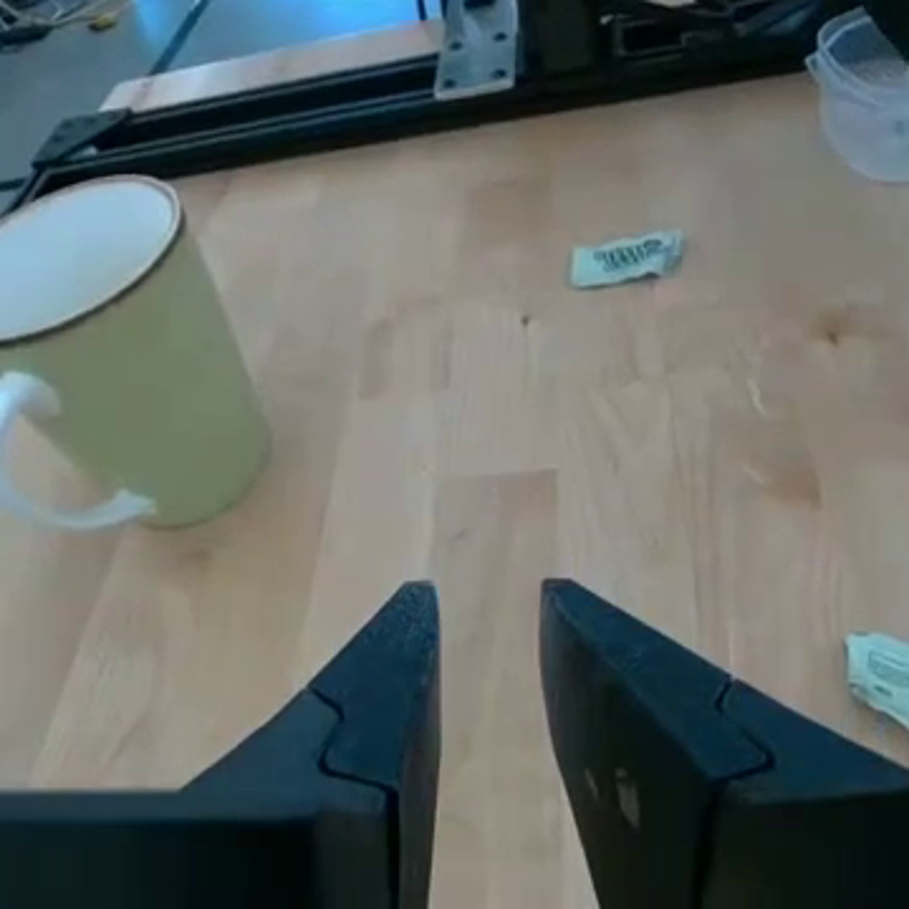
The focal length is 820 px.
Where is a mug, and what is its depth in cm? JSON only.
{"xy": [77, 299], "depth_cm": 27.3}
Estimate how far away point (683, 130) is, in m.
0.456
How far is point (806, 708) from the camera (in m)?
0.243
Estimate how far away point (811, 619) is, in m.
0.260
